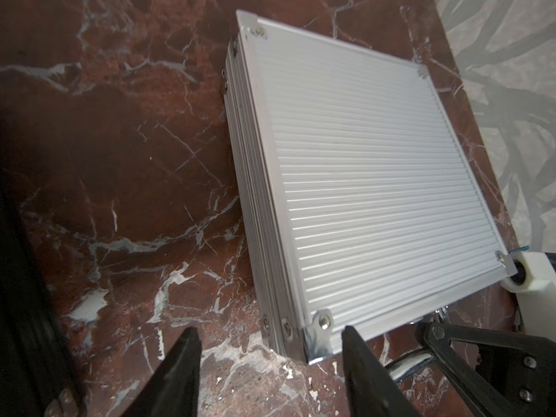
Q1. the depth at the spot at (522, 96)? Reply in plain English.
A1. 38.1 cm or so.

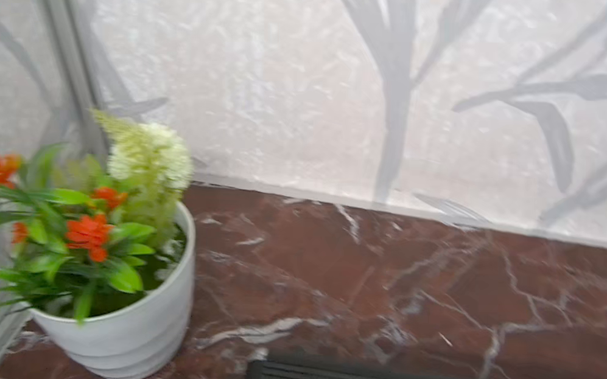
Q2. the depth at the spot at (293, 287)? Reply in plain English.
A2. 42.5 cm or so.

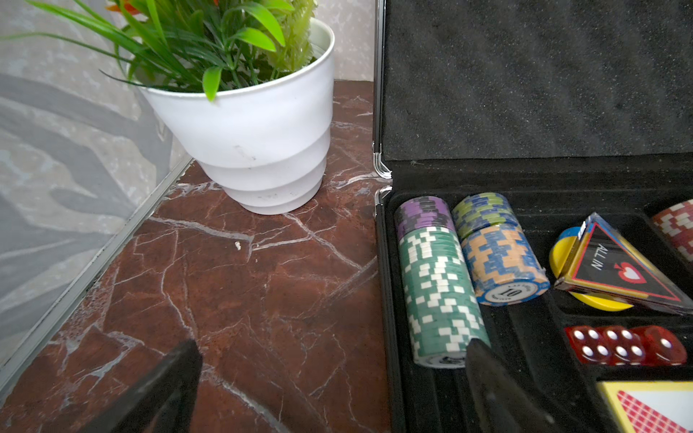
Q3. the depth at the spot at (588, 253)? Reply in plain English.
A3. 16.1 cm or so.

